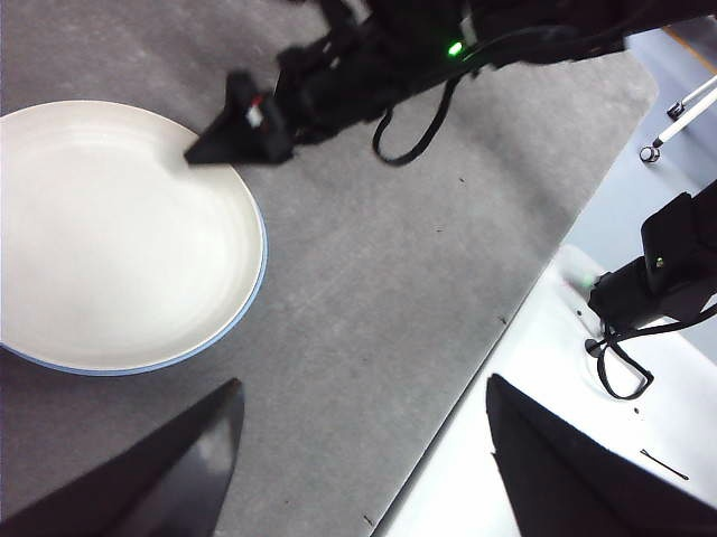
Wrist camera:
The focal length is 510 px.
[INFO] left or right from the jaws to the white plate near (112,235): left
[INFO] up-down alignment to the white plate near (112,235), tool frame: down by 2.9cm
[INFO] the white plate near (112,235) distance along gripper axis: 22.9cm
